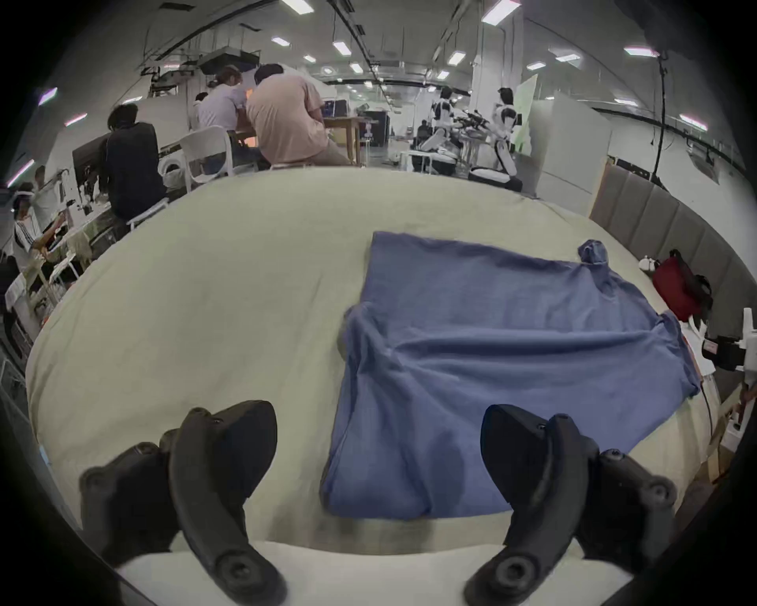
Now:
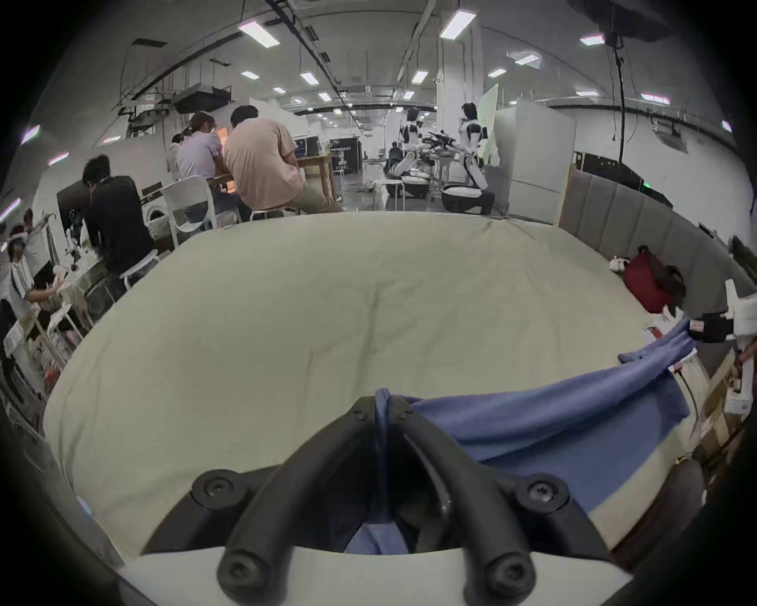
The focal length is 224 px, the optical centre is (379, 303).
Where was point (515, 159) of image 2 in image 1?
[548, 152]
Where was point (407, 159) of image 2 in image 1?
[436, 136]
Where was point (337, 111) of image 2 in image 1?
[368, 84]
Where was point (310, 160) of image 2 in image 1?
[337, 121]
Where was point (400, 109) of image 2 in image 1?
[433, 89]
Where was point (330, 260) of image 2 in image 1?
[352, 202]
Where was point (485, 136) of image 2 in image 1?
[519, 123]
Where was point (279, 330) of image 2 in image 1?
[281, 260]
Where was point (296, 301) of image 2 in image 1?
[306, 233]
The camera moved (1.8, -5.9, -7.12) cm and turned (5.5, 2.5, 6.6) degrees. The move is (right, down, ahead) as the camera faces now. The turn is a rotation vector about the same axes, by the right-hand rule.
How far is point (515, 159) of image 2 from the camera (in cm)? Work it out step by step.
Match in image 1: (548, 152)
Lens distortion: too large to triangulate
Estimated depth ≈ 221.2 cm
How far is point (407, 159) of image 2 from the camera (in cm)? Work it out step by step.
Match in image 1: (436, 136)
Lens distortion: too large to triangulate
Estimated depth ≈ 314.0 cm
